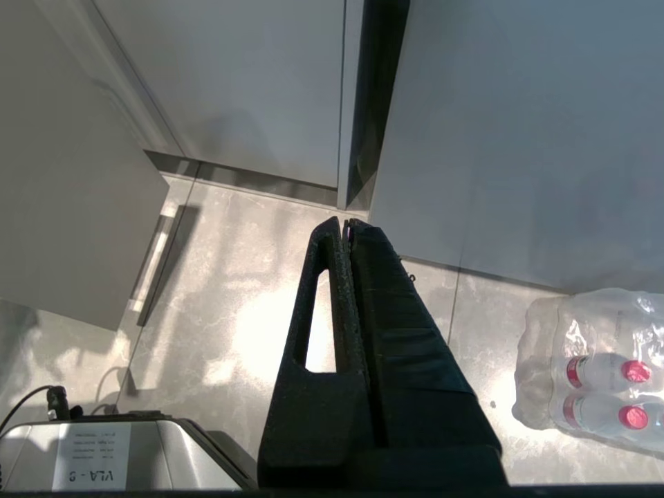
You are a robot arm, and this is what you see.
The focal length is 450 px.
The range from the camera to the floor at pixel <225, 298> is 35.0 inches.
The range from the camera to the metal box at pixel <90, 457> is 23.6 inches.
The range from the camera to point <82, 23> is 22.4 inches.
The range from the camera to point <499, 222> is 26.3 inches.
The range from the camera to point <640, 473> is 31.8 inches.
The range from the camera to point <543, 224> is 25.2 inches.
